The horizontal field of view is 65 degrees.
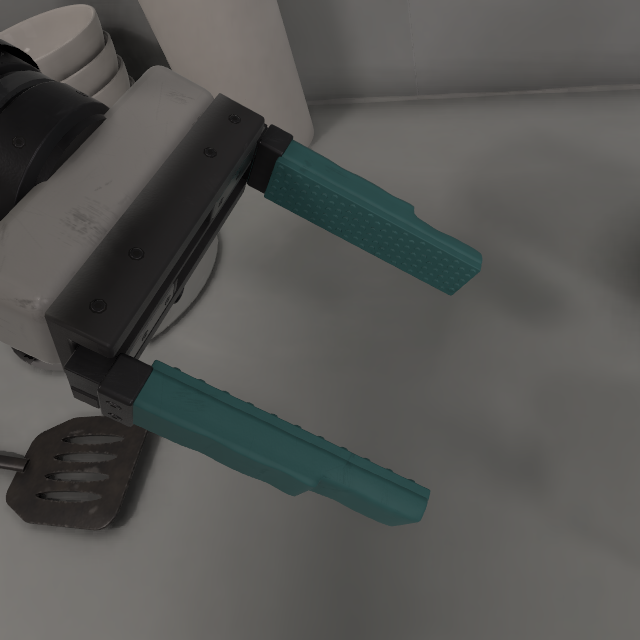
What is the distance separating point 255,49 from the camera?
0.418 meters

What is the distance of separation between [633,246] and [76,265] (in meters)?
0.344

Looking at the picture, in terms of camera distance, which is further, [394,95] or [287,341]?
[394,95]

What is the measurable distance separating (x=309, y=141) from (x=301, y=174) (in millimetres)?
331

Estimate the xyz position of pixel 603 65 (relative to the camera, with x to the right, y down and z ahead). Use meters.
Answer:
(0.247, -0.221, 0.434)

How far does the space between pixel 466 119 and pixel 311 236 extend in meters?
0.194

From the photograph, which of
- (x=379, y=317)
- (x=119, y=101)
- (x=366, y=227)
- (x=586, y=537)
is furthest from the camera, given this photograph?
(x=379, y=317)

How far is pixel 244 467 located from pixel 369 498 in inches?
1.61

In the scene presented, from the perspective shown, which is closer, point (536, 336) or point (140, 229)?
point (140, 229)

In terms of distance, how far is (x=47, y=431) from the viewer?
362 mm

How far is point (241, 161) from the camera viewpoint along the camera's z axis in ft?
0.621

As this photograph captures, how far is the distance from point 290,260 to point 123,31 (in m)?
0.381

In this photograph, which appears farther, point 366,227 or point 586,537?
point 586,537

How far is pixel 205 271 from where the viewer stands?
426 mm

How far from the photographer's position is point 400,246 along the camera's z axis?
0.218 metres

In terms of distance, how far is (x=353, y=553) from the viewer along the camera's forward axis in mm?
263

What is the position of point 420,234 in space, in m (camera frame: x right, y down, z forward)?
(0.042, -0.036, 0.211)

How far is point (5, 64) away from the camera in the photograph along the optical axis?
6.25 inches

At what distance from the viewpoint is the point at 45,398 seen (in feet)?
1.271

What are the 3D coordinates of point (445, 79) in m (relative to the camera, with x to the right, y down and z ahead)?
(0.123, -0.237, 0.490)

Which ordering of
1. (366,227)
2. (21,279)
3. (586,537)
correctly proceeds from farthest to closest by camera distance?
(586,537), (366,227), (21,279)

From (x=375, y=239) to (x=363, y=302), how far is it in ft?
0.487

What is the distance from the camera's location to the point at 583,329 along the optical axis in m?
0.309
